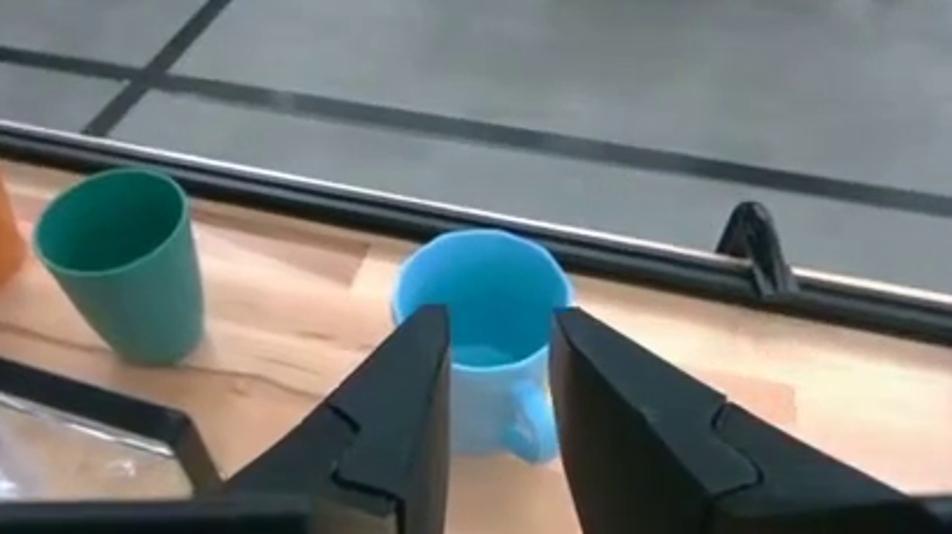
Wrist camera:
1. Tell me the actual length of the dark green cup near (112,235).
~0.112 metres.
2. gripper aperture needed for the dark green cup near (112,235)?
~0.072 metres.
3. How far is it from the light blue mug near (484,272) over to the dark green cup near (112,235)?
~0.218 metres.
4. For this image, determine the depth of the light blue mug near (484,272).
~0.411 metres.
